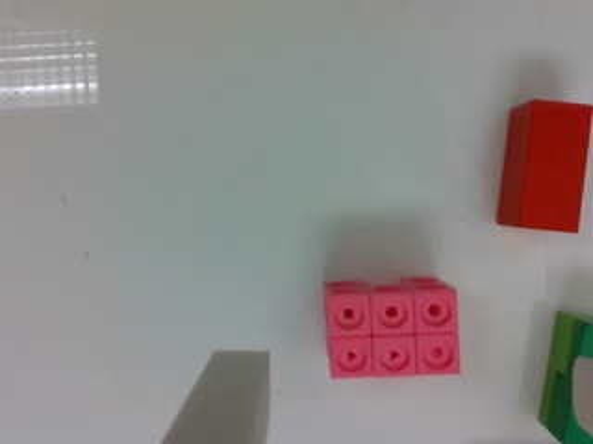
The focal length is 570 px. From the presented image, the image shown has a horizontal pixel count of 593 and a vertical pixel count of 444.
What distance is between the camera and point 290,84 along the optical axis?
0.290 metres

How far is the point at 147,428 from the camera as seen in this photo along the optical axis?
0.301 m

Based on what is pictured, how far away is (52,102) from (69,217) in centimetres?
5.9

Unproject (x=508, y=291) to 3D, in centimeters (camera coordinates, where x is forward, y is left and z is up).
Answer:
(29.5, -10.9, -3.6)

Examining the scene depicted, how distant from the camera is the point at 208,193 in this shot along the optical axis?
294 millimetres

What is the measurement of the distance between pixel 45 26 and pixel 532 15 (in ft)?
0.805

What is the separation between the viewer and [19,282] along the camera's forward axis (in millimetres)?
298

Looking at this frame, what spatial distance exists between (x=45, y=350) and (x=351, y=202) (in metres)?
0.177

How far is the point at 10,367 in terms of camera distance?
300mm

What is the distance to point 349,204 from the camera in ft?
0.962

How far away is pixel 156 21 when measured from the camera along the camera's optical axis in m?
0.289

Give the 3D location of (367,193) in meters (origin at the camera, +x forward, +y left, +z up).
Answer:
(0.293, -0.036, 0.014)

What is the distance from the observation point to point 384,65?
289 millimetres

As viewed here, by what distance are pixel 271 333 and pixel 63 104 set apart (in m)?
0.159

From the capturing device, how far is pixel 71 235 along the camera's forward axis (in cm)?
29.6

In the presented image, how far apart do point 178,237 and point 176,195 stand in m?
0.022

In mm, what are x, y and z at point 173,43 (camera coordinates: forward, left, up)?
(290, 63, 90)

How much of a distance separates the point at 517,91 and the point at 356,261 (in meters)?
0.118
